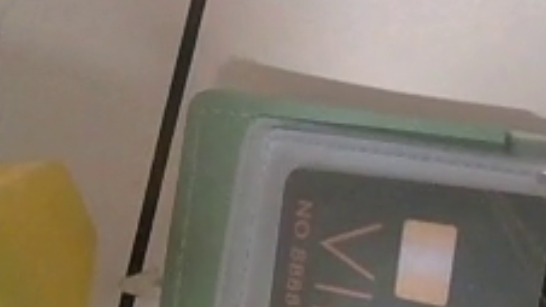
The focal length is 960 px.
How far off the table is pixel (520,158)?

Its height is 0.0 cm.

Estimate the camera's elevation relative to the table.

It's 12.1 cm up.

